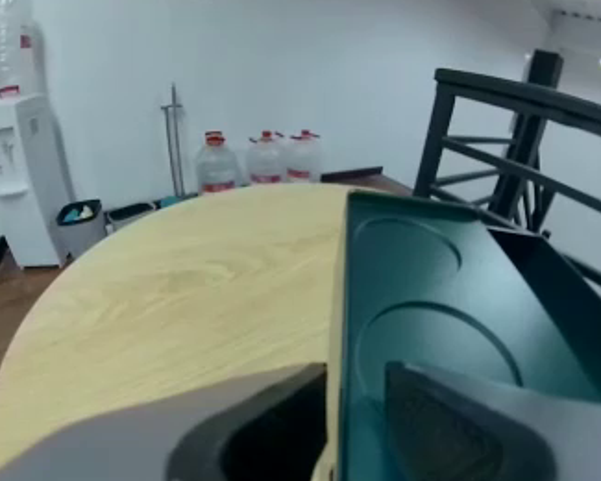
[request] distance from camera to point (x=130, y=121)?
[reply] About 54.9 in from the camera.
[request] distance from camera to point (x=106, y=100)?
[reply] About 50.2 in from the camera.
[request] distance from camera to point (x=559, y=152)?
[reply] About 133.9 in from the camera.
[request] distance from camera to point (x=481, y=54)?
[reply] About 97.9 in from the camera.
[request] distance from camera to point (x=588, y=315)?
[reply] About 6.4 in from the camera.
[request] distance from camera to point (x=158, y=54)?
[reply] About 50.7 in from the camera.
